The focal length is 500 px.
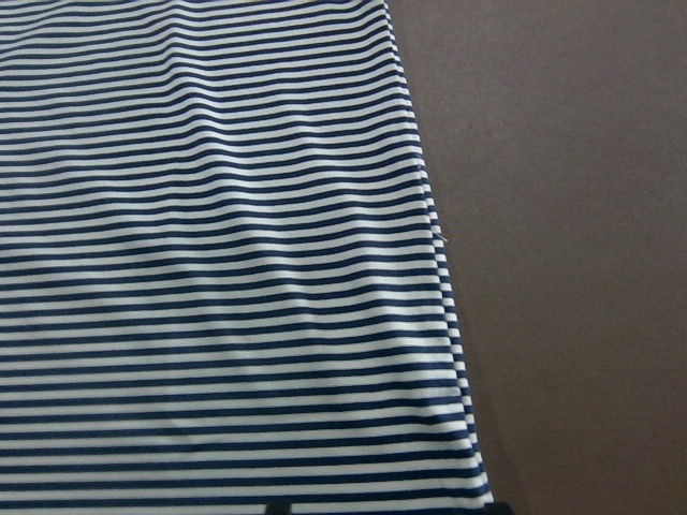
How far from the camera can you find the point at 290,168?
0.227m

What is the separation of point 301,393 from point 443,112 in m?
0.140

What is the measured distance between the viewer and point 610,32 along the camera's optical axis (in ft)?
0.768

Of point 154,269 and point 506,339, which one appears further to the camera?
point 154,269

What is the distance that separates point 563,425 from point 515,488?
0.095ft

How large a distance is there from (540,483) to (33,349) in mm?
210

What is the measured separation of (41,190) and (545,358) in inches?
9.40

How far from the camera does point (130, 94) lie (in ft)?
0.824

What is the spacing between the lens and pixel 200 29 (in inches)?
10.22

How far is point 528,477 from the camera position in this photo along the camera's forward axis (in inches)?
7.01

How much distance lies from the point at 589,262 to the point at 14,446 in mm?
244

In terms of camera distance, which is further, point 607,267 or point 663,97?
point 663,97

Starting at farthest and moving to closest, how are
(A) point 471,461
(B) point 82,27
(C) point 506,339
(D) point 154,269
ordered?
(B) point 82,27
(D) point 154,269
(C) point 506,339
(A) point 471,461

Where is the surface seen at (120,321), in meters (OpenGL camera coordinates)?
(-0.095, -0.028, -0.211)

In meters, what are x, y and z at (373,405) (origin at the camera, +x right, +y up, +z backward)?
(0.011, -0.056, -0.187)

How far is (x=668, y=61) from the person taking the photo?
22.7cm

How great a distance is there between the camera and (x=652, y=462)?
0.176 meters

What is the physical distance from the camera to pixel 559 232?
206 millimetres

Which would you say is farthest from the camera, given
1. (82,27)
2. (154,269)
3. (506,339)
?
(82,27)

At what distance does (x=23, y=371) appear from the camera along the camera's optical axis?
0.209 m

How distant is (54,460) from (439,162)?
0.659ft

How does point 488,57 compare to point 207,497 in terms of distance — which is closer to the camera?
point 207,497

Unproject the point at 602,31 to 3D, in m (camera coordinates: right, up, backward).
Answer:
(0.122, 0.106, -0.235)
